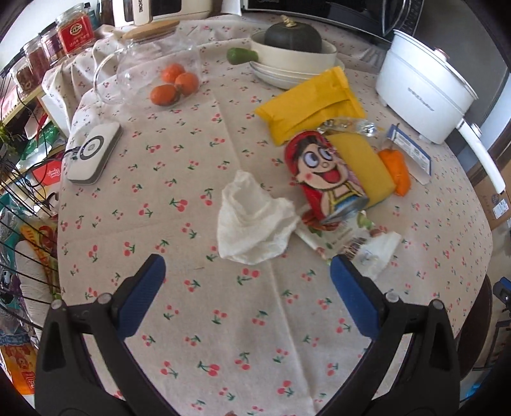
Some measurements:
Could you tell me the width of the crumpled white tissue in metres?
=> 0.061 metres
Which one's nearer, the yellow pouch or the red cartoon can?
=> the red cartoon can
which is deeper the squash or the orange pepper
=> the squash
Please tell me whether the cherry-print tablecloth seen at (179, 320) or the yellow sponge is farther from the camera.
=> the yellow sponge
